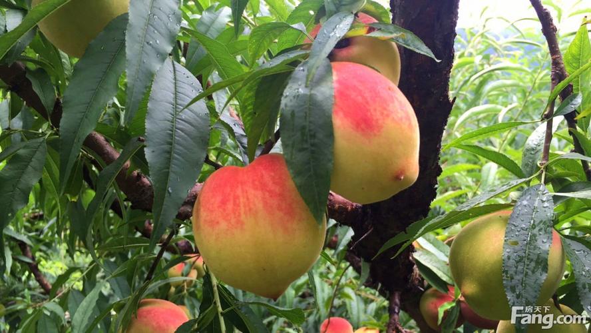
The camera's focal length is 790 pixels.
[request] How far does the green leaf at [174, 142] lie from the point of view of this shot?
(A) 88cm
(B) 159cm
(C) 289cm
(D) 48cm
[reply] (D)
[request] Tell me how far into the scene the green peach at [255, 227] sits, measured from the camera.
(A) 47cm
(B) 88cm
[reply] (A)
[request] What's the distance from my viewpoint to the spot at pixel [315, 2]?
(A) 84cm
(B) 57cm
(C) 38cm
(D) 125cm
[reply] (B)
[request] Checking: how far is the spot at pixel [364, 143] from my camera right now?
(A) 46cm
(B) 171cm
(C) 89cm
[reply] (A)
[request] How far off is the spot at pixel [262, 88] from whoever took this picture?
(A) 180cm
(B) 27cm
(C) 51cm
(D) 96cm
[reply] (C)
